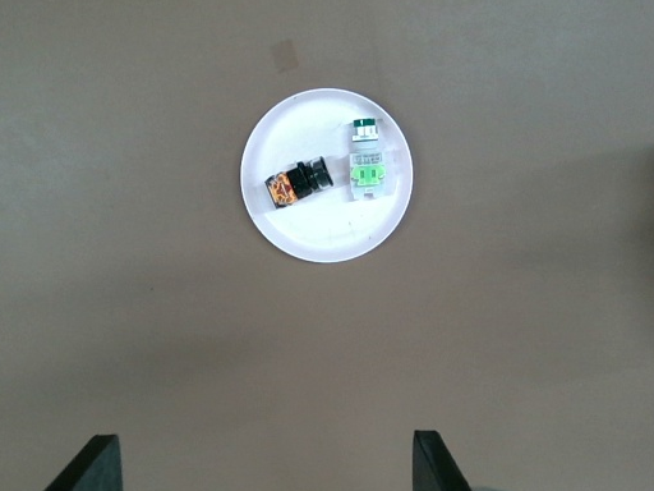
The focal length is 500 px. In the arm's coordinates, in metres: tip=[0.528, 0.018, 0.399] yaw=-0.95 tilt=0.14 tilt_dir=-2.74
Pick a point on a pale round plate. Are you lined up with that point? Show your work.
Pale round plate: pixel (327, 228)
Going straight down, the gripper lands at: (303, 231)
Error right in the picture: about 0.027 m
Error up in the picture: about 0.003 m
Picture right, in the arm's axes = (cos(yaw), sin(yaw)) = (cos(-0.95), sin(-0.95)) = (0.582, -0.813)
Picture up, in the arm's axes = (-sin(yaw), cos(yaw)) = (0.813, 0.582)
Move = error right * picture right + error up * picture up = 0.027 * (0.582, -0.813) + 0.003 * (0.813, 0.582) = (0.018, -0.020) m
Goal = tip + move = (0.528, 0.018) + (0.018, -0.020) = (0.546, -0.002) m
Length of the move = sqrt(0.018^2 + (-0.020)^2) = 0.027 m
Lined up (within 0.02 m)? 0.027 >= 0.02, so no
